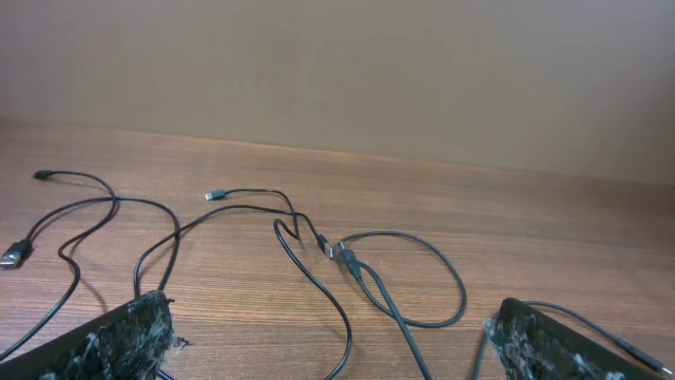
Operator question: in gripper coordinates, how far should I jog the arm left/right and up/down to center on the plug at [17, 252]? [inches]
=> left: 11.5; down: 4.5
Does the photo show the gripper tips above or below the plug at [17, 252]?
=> below
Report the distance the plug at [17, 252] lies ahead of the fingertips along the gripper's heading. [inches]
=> 7.1
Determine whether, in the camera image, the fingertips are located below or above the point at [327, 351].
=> above
